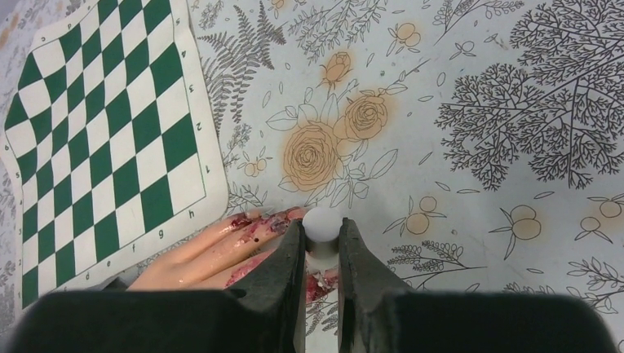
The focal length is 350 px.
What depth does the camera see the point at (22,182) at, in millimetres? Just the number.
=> 442
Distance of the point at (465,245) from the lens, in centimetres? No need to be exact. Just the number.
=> 16
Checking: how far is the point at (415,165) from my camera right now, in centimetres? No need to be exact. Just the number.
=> 18
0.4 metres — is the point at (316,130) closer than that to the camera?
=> yes
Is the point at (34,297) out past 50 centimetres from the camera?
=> no
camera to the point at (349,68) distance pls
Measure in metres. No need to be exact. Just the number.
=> 0.21
